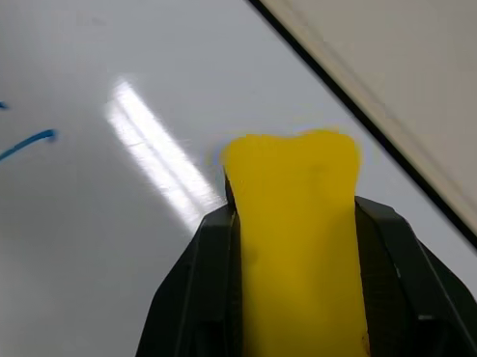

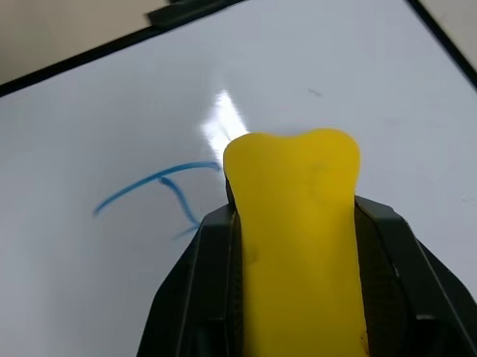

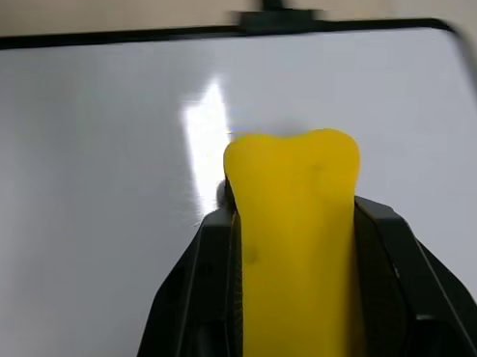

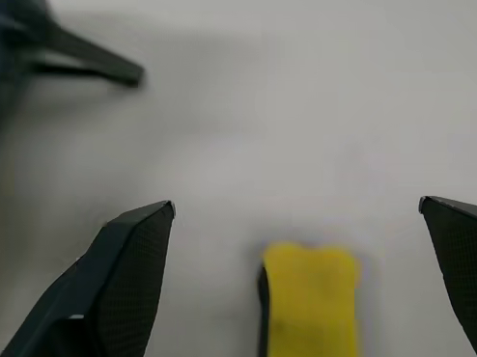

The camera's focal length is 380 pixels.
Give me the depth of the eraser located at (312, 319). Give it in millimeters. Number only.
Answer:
133
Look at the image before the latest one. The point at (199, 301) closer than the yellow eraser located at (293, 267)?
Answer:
yes
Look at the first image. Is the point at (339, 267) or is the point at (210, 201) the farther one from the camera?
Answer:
point at (210, 201)
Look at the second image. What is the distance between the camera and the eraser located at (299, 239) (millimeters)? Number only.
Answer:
87
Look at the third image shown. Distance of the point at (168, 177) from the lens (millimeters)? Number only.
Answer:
107
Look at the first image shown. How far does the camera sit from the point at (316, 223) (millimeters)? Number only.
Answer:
90
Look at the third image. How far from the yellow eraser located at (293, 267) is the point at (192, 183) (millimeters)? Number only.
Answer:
38
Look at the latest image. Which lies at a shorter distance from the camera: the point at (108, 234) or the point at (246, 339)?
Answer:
point at (108, 234)
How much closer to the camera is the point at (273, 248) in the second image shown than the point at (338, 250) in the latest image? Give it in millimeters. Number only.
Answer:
57
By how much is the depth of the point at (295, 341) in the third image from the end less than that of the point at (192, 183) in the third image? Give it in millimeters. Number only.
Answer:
31
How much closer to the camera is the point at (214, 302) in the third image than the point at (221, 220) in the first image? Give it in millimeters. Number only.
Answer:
20
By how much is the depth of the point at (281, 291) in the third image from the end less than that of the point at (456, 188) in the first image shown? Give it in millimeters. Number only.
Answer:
33
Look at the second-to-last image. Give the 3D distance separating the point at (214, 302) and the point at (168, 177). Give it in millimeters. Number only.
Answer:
51
